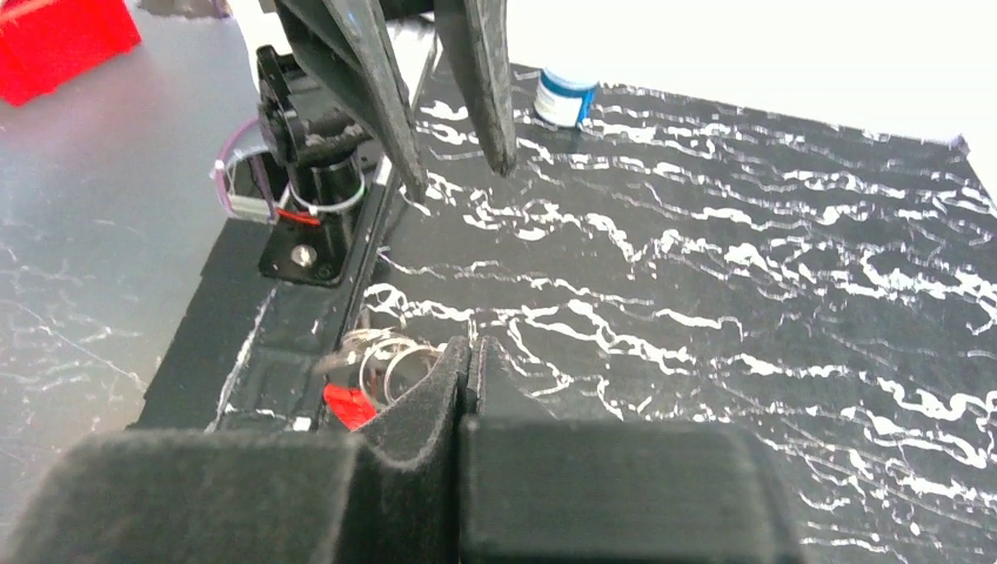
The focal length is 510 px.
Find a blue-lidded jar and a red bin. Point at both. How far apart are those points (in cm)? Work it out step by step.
Blue-lidded jar: pixel (566, 88), depth ~ 54.3 cm
Red bin: pixel (64, 35), depth ~ 49.5 cm
Difference across the image ~ 49.9 cm
Depth difference = 54.3 - 49.5 = 4.8 cm
Distance = sqrt(difference across the image**2 + depth difference**2) = sqrt(49.9**2 + 4.8**2) = 50.1 cm
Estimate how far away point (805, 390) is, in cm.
43.2
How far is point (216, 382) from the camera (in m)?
0.366
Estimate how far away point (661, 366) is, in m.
0.426
